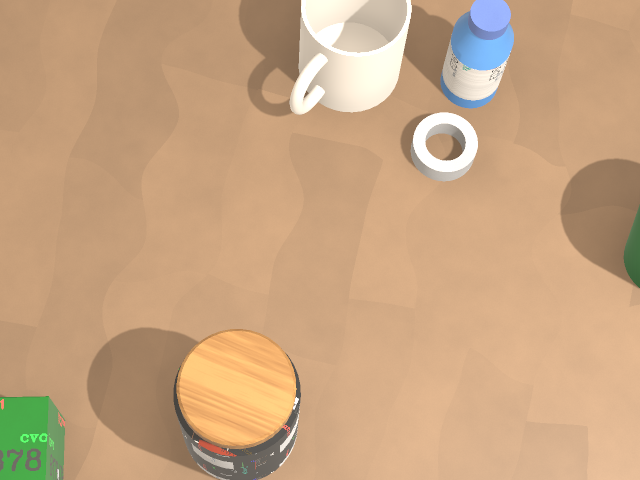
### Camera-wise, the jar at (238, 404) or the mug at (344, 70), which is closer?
The jar

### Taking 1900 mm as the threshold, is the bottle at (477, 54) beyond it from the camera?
No

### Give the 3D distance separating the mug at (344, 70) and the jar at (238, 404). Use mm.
286 mm

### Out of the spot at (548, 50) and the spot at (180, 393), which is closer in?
The spot at (180, 393)

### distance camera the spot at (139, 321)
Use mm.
1005 mm

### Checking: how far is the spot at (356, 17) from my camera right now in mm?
1085 mm

